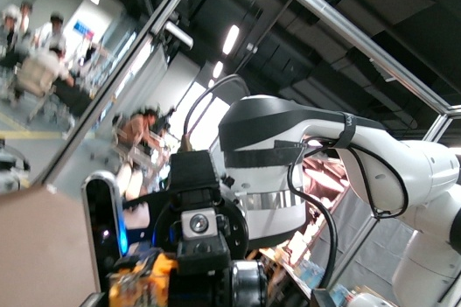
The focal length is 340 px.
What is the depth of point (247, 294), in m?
0.160
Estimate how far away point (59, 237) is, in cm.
101.9
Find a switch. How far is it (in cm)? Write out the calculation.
Pixel: (136, 303)
Opposite edges: (109, 293), (167, 302)
Size in pixels = √((167 - 109)² + (302 - 293)²) = 59 px
Physical size ≈ 2.5 cm
Distance = focal length × physical size / size in pixels = 340 × 2.5 / 59 = 14.4 cm
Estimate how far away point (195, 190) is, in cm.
21.4
